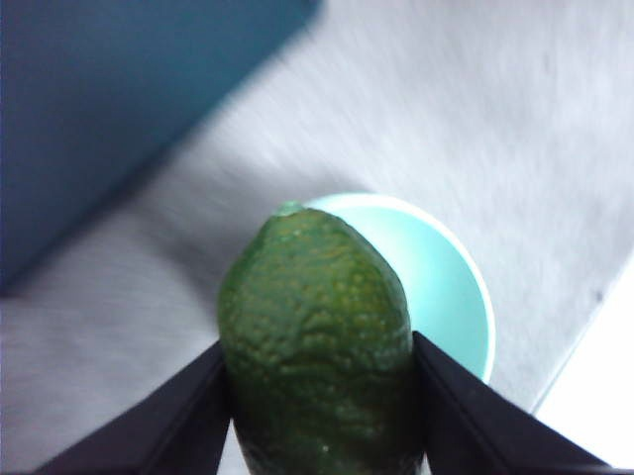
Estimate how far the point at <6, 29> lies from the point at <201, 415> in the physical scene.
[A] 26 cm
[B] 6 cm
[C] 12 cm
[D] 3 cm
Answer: A
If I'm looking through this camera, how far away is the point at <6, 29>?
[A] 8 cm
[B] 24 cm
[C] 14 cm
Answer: B
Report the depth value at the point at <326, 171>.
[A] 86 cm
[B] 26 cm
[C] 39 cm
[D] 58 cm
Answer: B
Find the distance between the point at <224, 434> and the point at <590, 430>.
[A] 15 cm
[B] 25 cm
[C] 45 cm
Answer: B
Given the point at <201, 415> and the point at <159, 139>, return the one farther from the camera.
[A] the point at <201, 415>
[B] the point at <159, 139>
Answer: B
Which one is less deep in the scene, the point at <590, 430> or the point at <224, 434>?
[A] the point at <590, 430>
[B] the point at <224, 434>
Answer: B
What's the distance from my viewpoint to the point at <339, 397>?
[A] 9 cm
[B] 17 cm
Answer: A
